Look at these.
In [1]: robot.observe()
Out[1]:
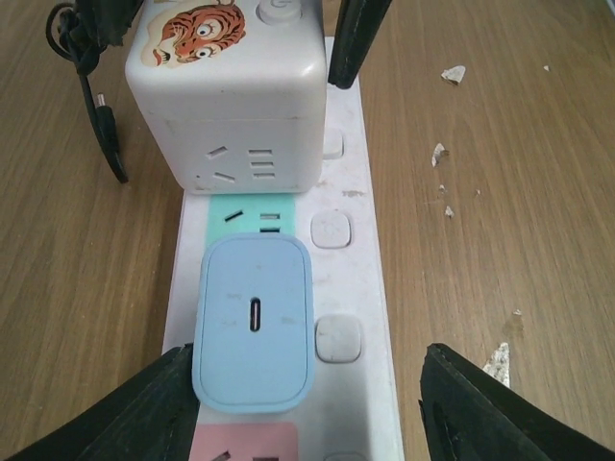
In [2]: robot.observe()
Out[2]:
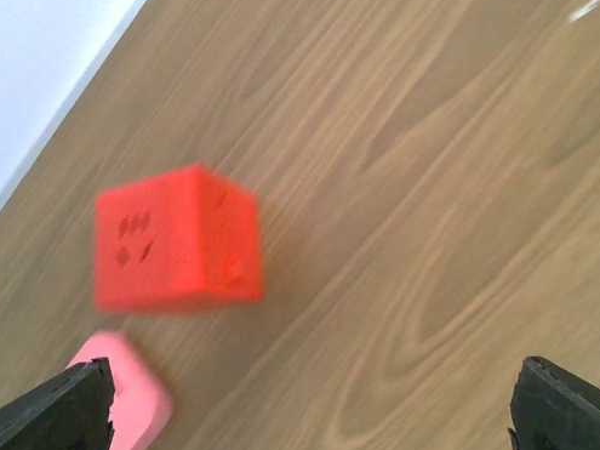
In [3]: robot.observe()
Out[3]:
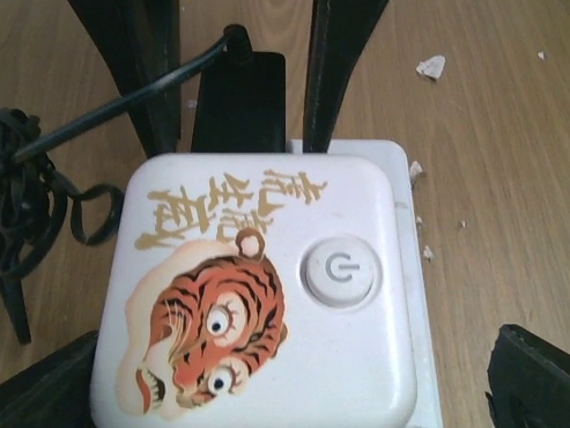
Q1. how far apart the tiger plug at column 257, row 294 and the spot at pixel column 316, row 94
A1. About 5.9 cm.

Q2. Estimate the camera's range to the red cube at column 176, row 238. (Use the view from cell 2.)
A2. About 20.7 cm.

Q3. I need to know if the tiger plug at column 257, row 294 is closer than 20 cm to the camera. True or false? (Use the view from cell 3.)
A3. True.

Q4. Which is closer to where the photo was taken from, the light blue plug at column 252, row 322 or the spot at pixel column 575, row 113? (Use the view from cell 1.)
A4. The light blue plug at column 252, row 322.

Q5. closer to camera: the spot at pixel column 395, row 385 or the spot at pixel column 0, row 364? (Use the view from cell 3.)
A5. The spot at pixel column 395, row 385.

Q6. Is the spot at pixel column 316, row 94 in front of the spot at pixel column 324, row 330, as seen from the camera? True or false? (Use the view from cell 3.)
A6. False.

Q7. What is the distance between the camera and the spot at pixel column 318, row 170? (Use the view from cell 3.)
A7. About 9.3 cm.

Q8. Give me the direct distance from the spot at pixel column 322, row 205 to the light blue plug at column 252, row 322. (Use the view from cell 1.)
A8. About 7.2 cm.

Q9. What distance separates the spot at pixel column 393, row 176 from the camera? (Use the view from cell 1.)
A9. About 19.4 cm.

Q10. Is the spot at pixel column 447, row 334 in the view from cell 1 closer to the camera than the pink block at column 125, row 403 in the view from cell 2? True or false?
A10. True.

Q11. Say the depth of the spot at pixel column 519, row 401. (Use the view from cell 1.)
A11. About 6.7 cm.

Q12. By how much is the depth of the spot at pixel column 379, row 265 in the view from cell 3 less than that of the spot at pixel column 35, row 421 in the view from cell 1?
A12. 5.6 cm.

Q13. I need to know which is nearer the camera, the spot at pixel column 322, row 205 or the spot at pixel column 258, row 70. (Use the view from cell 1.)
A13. The spot at pixel column 258, row 70.

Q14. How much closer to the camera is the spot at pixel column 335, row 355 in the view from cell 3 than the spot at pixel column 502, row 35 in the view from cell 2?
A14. 15.2 cm.

